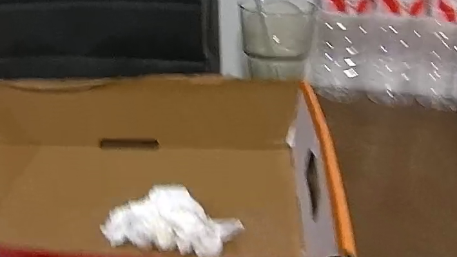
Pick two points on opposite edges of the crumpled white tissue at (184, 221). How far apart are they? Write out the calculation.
Real size: about 9.5 cm
Endpoints: (110, 211), (243, 229)
Size in the image = sqrt((243 - 110)^2 + (229 - 211)^2) = 134 px
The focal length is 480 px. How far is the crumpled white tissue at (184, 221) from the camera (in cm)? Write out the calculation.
Depth = focal length * real size / size in the image = 480 * 9.5 / 134 = 34.0 cm
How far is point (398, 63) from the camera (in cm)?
49.6
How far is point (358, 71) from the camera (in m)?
0.514
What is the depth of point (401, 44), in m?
0.478
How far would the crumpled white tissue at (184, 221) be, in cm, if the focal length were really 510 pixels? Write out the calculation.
Depth = focal length * real size / size in the image = 510 * 9.5 / 134 = 36.2 cm
